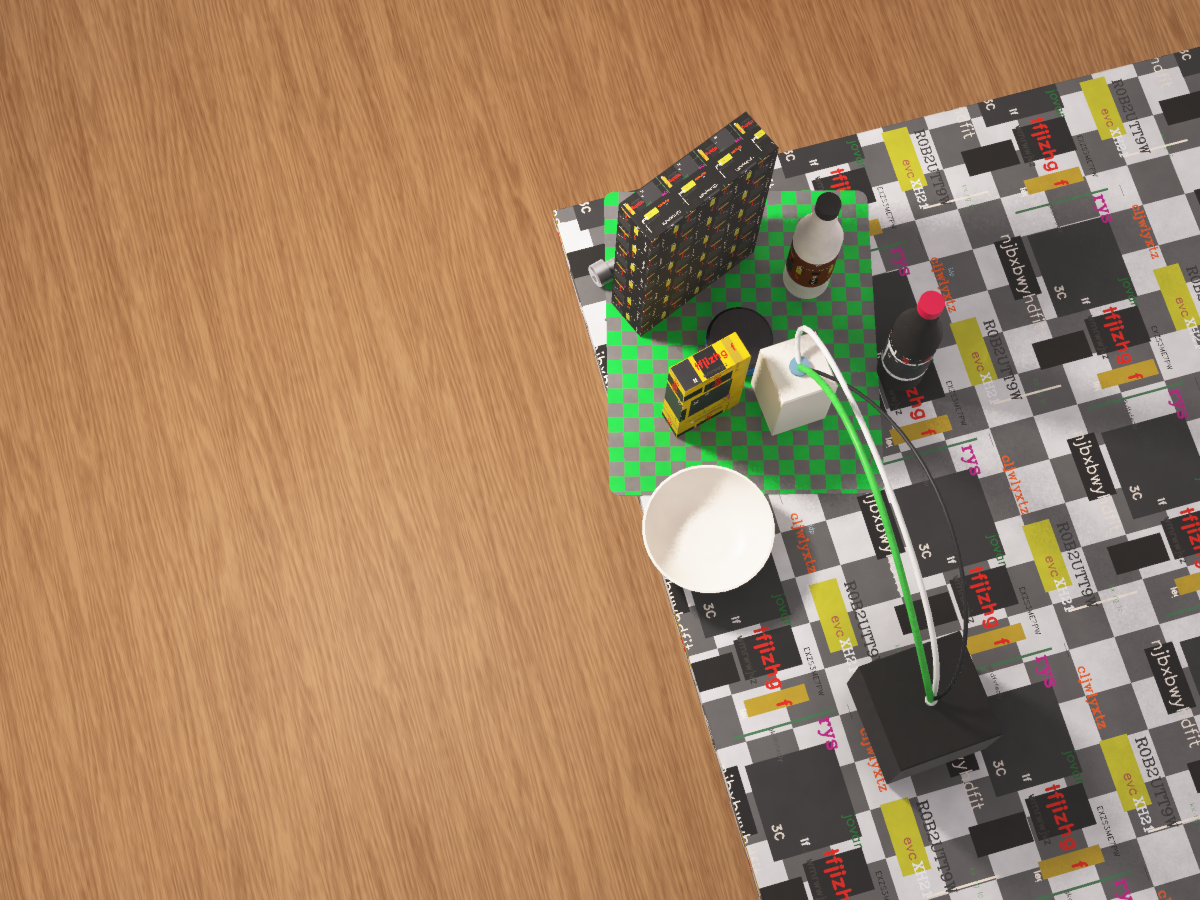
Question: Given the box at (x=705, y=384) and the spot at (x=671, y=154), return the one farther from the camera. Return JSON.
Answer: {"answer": "spot at (x=671, y=154)"}

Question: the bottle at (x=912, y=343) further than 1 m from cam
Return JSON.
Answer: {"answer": true}

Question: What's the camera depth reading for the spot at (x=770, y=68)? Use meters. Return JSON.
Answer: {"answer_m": 3.75}

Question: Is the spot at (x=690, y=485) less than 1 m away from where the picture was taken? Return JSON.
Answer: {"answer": false}

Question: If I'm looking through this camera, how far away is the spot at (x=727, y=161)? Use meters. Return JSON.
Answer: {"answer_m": 2.36}

